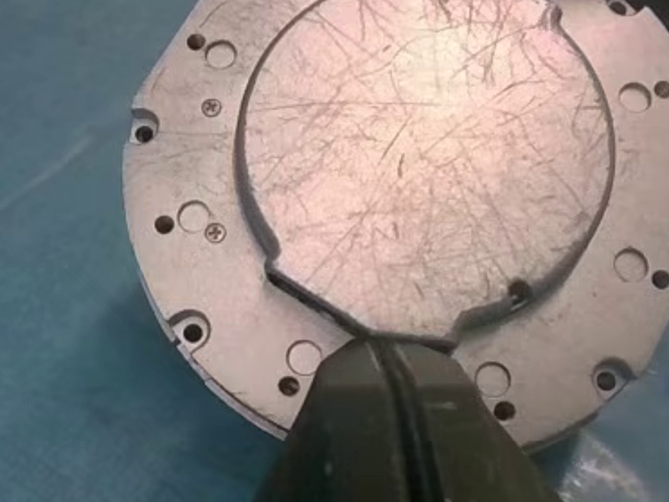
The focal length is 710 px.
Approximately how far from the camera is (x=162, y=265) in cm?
11.0

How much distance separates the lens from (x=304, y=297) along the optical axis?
0.10 m

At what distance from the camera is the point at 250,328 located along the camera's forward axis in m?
0.11

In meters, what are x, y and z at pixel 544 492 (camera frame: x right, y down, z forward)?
(0.020, 0.024, 0.069)

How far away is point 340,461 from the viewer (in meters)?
0.07

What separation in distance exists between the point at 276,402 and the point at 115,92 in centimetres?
12.2

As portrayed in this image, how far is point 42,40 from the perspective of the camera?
0.684 ft

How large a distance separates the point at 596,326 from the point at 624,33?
0.05 metres

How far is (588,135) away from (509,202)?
0.02m

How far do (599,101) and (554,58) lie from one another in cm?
1.0

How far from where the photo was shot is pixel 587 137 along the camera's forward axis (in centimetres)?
11.6

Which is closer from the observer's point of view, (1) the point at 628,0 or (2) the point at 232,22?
(2) the point at 232,22

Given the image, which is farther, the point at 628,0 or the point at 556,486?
the point at 628,0

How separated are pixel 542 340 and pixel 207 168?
59mm

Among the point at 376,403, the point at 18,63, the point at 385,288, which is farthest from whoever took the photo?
the point at 18,63

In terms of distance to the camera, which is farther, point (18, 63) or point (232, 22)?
point (18, 63)

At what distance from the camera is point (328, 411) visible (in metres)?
0.07

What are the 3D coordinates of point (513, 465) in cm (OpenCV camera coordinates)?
(1.8, 2.1, 6.9)

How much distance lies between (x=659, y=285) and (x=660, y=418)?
0.03 m

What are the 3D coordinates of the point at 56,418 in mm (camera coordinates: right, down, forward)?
(-50, 30, 123)

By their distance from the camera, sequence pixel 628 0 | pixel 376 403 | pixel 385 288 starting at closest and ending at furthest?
1. pixel 376 403
2. pixel 385 288
3. pixel 628 0

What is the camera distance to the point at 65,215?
0.522 ft

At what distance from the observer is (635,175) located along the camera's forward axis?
11.7 cm
